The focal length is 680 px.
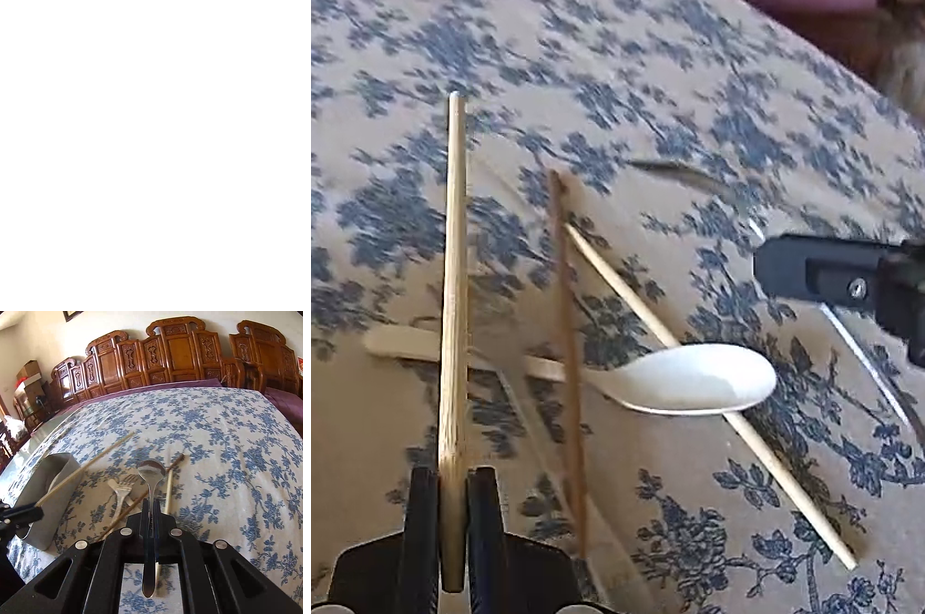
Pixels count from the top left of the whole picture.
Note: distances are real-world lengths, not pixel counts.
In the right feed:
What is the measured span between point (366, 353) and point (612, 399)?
0.096 metres

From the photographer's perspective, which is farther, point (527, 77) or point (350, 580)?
point (527, 77)

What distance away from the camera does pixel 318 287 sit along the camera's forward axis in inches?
10.46

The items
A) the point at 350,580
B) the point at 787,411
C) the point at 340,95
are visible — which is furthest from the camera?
the point at 340,95

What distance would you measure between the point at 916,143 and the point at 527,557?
1.613ft

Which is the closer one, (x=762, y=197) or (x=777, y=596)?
(x=777, y=596)

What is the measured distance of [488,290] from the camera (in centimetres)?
28.6

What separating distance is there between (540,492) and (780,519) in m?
0.090

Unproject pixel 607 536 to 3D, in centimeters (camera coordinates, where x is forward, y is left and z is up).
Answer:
(22.0, 0.1, -7.6)

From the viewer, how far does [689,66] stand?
0.484 meters

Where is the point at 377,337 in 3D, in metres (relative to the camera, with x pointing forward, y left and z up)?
(0.247, 0.091, -0.012)

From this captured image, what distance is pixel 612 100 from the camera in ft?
1.379

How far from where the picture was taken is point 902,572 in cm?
23.3

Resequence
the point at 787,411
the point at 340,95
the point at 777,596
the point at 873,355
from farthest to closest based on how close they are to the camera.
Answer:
1. the point at 340,95
2. the point at 873,355
3. the point at 787,411
4. the point at 777,596

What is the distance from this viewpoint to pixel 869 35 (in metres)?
1.214

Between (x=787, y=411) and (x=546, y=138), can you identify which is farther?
(x=546, y=138)

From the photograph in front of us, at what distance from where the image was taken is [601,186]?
0.353 metres

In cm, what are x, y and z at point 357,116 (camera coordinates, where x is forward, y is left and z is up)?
(35.8, 14.4, 11.0)

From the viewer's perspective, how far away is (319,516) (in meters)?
0.199

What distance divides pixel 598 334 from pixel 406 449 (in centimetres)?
9.4

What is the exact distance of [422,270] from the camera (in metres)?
0.284

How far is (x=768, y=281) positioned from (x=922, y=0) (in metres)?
1.704

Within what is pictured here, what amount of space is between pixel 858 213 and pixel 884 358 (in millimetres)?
114
